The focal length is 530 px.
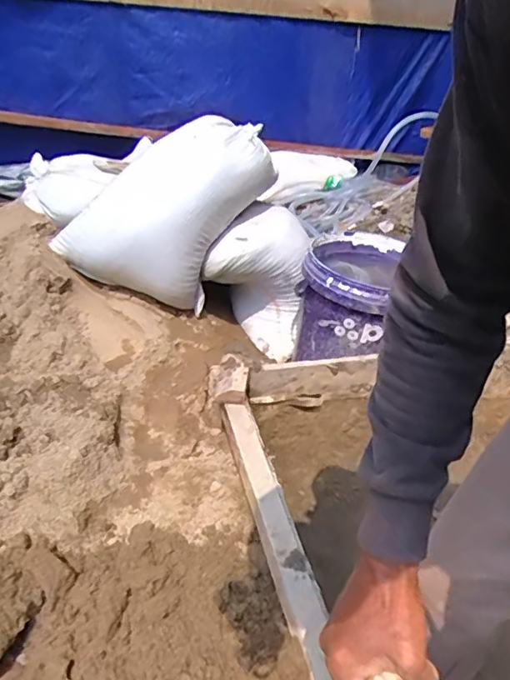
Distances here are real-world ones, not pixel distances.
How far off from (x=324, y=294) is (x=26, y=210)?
0.807m

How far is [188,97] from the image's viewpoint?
7.047 feet

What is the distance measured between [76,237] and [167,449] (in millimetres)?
519

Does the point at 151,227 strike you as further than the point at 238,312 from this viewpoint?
No

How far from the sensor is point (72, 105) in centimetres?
199.4

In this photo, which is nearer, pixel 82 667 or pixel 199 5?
pixel 82 667

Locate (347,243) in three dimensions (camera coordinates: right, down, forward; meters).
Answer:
(0.225, -0.235, 1.296)

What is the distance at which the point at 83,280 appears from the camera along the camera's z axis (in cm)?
123.2

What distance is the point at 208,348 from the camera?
4.296ft

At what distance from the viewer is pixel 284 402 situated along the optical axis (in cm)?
111.4

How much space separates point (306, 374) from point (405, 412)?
0.674 metres

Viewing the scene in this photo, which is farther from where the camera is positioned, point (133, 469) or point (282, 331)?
point (282, 331)

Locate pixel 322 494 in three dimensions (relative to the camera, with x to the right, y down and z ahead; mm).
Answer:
(147, 339, 1165)

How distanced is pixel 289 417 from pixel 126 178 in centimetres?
66.2

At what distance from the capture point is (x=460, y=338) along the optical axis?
39.0 centimetres

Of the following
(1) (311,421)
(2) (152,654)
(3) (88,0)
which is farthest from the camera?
(3) (88,0)

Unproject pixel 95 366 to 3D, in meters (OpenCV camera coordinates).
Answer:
(-0.335, 0.055, 1.113)

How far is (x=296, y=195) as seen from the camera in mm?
2158

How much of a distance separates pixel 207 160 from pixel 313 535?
33.38 inches

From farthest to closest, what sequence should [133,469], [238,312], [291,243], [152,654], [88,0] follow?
[88,0] > [238,312] > [291,243] > [133,469] > [152,654]

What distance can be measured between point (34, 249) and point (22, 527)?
593 mm

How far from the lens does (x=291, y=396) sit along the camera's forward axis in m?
1.105

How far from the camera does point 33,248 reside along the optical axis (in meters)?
1.163
